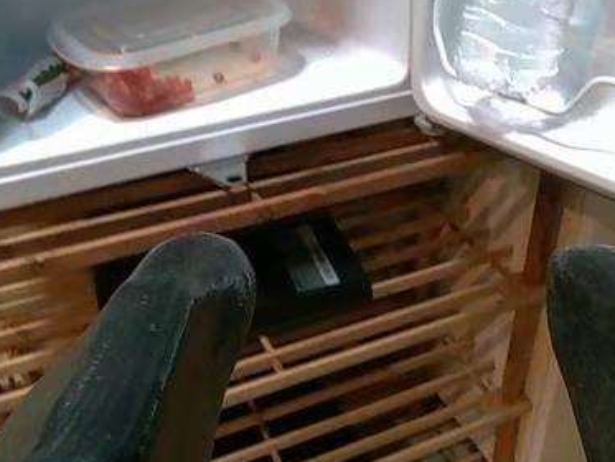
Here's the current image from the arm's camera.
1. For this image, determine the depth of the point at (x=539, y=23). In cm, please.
38
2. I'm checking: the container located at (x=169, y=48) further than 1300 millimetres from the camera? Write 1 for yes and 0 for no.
0
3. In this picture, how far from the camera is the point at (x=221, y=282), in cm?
9
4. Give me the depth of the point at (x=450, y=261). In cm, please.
76
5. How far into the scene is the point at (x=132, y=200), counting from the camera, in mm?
537
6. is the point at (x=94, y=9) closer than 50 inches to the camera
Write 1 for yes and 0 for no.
1
